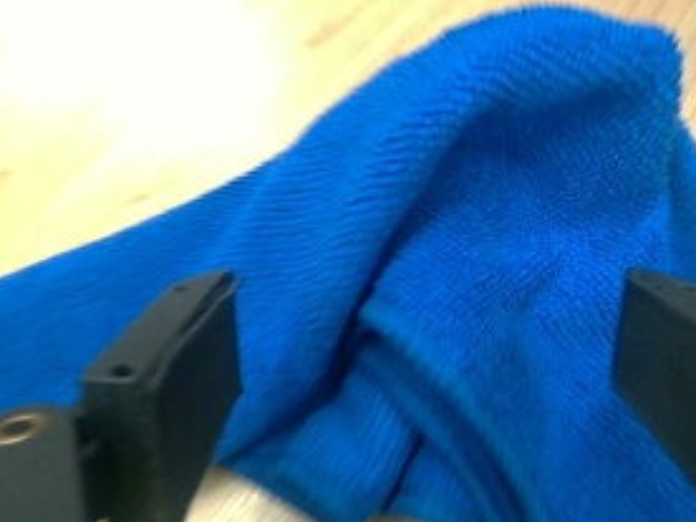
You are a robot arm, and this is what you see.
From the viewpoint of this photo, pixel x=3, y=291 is 6 in away.
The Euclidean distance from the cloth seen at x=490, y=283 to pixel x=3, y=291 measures 5 in.
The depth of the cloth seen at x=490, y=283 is 5 in.
